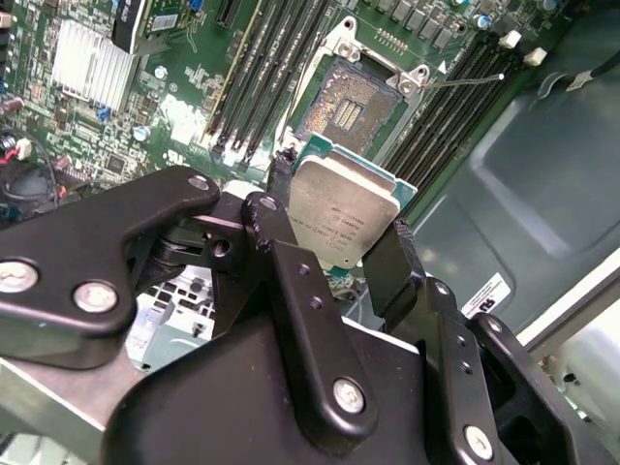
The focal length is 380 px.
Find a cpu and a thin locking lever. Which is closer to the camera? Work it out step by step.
Cpu: pixel (341, 207), depth ~ 14.8 cm
Thin locking lever: pixel (474, 80), depth ~ 24.3 cm
Compare the depths: 14.8 < 24.3
Answer: cpu
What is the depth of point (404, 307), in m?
0.125
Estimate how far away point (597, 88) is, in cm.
19.9
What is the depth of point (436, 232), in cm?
27.5
